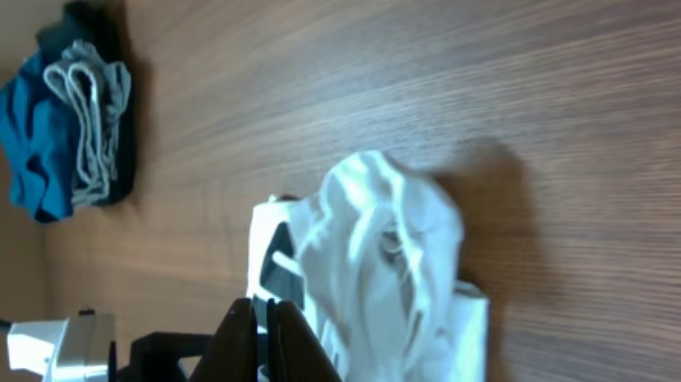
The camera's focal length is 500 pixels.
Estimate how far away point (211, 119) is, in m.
0.507
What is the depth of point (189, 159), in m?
0.540
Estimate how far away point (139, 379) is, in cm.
28.0
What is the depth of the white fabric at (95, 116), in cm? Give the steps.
Physical size ~ 18.4 cm
Edges: (78, 41), (111, 181)
Size in the image = sqrt((111 - 78)**2 + (181 - 41)**2) = 144 px
Depth = focal length * physical size / size in the image = 500 * 18.4 / 144 = 63.9 cm
